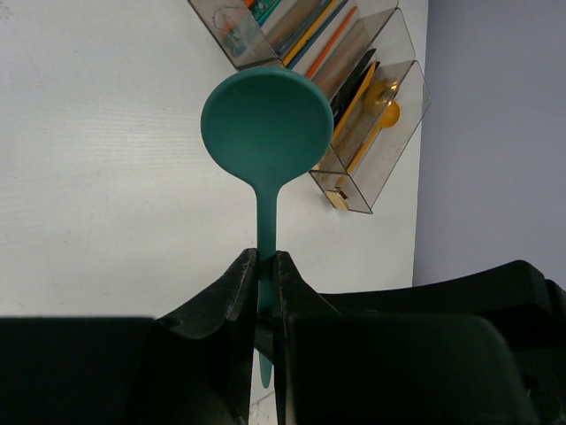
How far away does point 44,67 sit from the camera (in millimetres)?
254

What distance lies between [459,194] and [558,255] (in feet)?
0.60

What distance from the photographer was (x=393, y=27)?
1.525ft

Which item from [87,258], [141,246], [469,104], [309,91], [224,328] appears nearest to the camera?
[224,328]

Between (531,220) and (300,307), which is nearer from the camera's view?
(300,307)

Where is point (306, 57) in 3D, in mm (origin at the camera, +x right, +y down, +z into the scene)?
(33, -198, 424)

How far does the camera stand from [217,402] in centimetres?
6.9

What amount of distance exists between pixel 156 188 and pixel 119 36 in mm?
130

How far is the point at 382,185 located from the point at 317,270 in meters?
0.15

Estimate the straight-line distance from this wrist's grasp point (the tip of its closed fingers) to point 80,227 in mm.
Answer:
212

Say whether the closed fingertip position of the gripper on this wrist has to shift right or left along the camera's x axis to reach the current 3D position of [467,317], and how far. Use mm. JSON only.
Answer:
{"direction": "right", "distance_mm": 24}

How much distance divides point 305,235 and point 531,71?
17.95 inches

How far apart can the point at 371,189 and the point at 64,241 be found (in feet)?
1.21

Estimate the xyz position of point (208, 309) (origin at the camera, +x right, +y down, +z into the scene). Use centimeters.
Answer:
(-1.7, 2.2, 8.2)

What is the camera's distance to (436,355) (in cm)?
3.1

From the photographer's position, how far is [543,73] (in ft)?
1.76

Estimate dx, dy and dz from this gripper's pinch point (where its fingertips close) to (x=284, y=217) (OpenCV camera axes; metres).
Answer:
(0.012, -0.018, 0.292)

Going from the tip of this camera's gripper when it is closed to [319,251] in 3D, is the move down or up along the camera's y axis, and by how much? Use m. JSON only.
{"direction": "down", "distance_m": 0.031}

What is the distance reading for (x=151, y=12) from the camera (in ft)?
0.98

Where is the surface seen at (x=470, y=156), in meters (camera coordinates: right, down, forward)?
(0.352, -0.114, 0.630)

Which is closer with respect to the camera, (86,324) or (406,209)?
(86,324)

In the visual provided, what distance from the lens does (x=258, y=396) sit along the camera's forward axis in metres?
0.46

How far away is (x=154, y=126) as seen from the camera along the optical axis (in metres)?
0.32

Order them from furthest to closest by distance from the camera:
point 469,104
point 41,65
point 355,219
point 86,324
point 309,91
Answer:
point 469,104, point 355,219, point 41,65, point 309,91, point 86,324

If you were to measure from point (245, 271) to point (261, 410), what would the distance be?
1.395 feet

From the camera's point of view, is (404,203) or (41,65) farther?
(404,203)

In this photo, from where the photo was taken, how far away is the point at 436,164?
678mm
